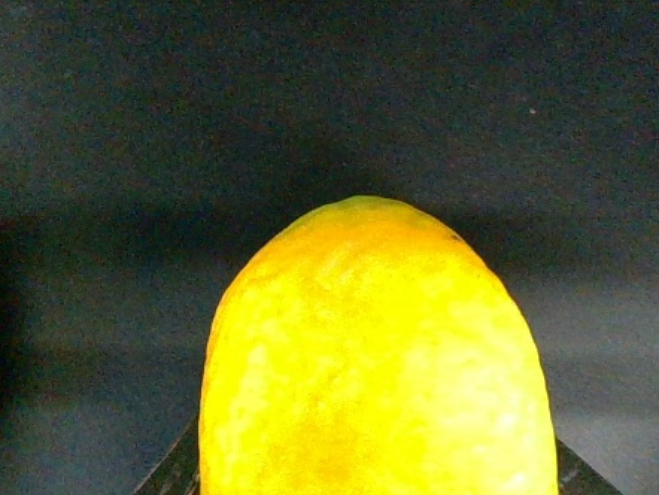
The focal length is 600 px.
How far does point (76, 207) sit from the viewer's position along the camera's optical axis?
126mm

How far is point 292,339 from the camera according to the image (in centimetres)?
6.8

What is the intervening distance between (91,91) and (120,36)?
1.3cm

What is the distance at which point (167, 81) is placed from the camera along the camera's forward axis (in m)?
0.128

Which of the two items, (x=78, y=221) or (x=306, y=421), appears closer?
(x=306, y=421)

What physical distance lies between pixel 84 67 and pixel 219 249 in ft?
0.162

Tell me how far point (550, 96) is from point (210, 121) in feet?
0.234

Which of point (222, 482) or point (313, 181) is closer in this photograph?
point (222, 482)

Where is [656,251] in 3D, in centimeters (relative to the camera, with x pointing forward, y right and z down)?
(12.5, 6.8, 0.1)

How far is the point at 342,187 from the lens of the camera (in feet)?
0.409

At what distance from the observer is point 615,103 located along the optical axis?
0.128 m

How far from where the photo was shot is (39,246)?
0.411ft

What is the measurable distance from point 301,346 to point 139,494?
28 mm

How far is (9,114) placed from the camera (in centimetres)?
12.8

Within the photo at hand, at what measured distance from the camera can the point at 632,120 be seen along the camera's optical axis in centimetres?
12.8

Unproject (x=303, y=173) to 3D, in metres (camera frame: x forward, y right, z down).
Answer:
(0.125, -0.006, -0.015)

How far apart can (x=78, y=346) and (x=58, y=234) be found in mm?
24

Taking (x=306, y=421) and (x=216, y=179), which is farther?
(x=216, y=179)

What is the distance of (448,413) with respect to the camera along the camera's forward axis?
0.065 meters

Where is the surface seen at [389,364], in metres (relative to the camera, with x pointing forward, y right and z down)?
(0.065, 0.007, 0.013)
